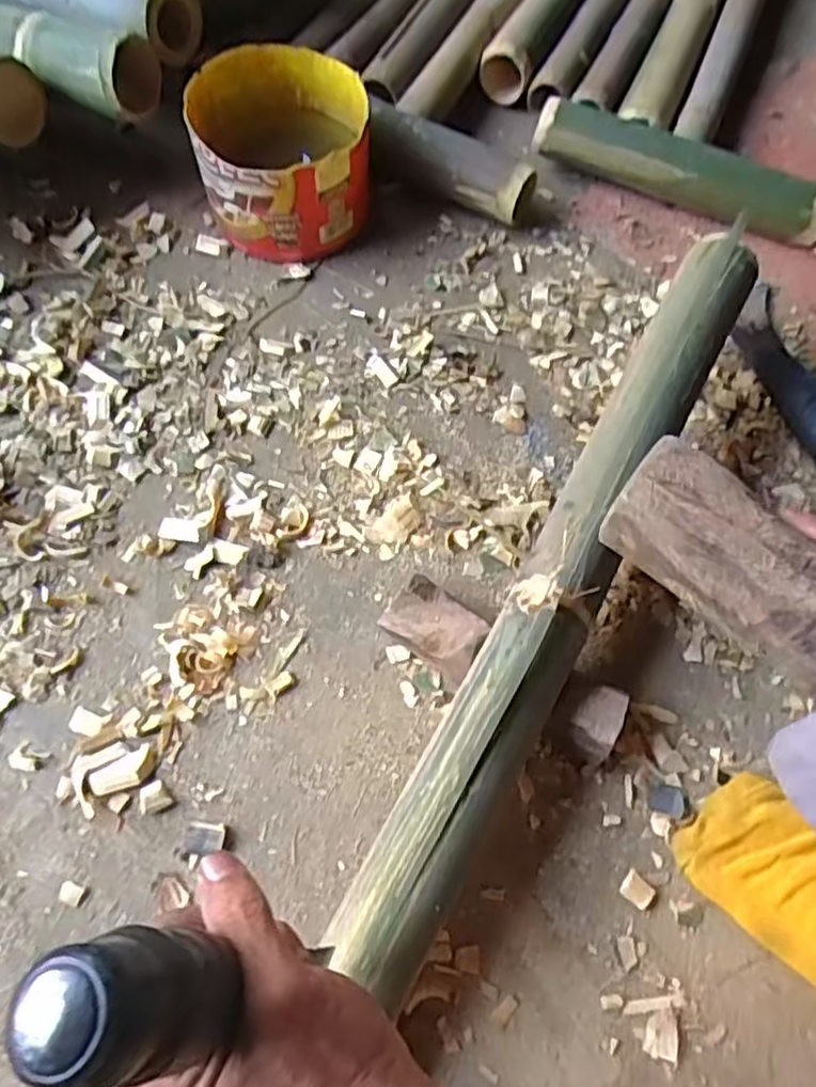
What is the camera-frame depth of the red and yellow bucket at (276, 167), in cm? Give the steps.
Edges: (278, 44), (278, 263)
True size across the view ≈ 19.6 cm
Size in pixels = 263 − 44 = 219 px
Focal length ≈ 720 px
Depth = focal length × true size ÷ size in pixels = 720 × 19.6 ÷ 219 = 64.4 cm
